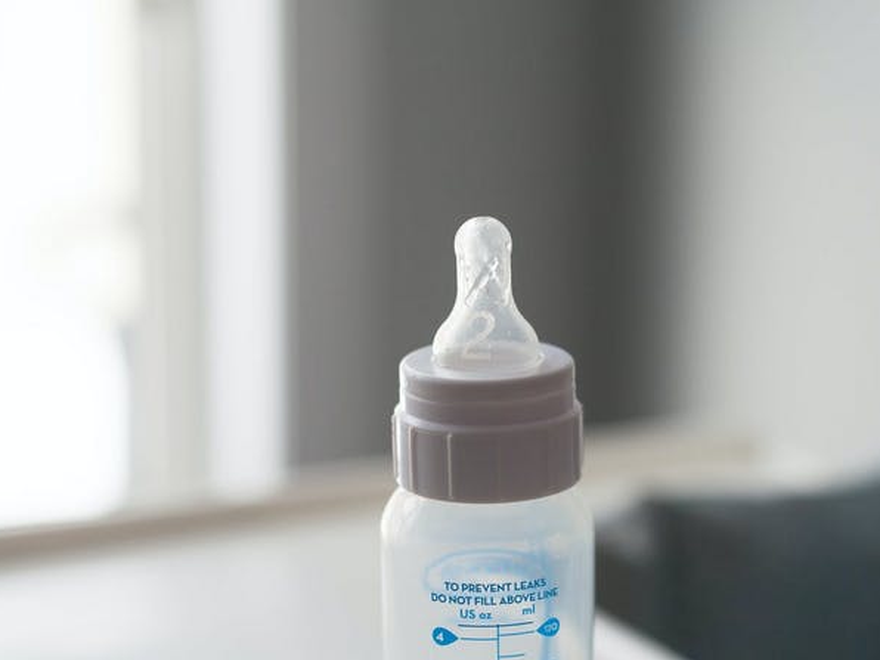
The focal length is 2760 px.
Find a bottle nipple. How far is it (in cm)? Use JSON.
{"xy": [485, 307], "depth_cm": 67.0}
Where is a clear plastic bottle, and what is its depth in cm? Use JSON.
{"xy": [487, 586], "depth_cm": 67.2}
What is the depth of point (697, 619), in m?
1.00
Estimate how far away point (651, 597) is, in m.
0.98
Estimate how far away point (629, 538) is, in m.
0.98
